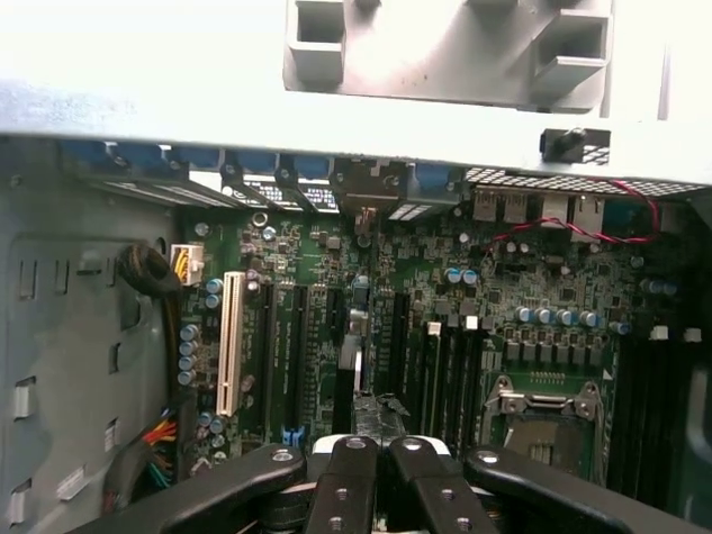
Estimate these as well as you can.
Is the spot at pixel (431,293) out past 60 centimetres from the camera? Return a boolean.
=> False
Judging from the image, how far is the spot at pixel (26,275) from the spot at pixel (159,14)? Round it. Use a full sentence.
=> Measured in 3D, the distance from the spot at pixel (26,275) to the spot at pixel (159,14) is 21 centimetres.
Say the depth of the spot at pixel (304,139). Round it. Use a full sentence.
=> From where the picture was taken, the spot at pixel (304,139) is about 12 centimetres away.
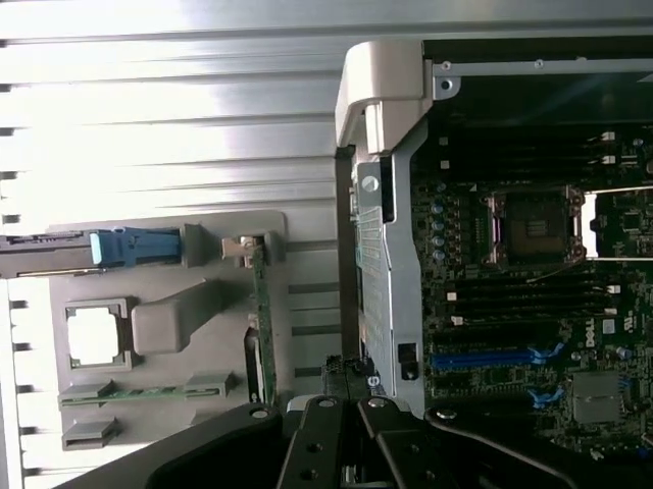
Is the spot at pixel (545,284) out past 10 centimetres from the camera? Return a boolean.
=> True
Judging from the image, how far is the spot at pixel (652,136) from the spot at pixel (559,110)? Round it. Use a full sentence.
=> Measured in 3D, the distance from the spot at pixel (652,136) to the spot at pixel (559,110) is 12 centimetres.
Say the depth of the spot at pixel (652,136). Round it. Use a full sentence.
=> From where the picture was taken, the spot at pixel (652,136) is about 36 centimetres away.
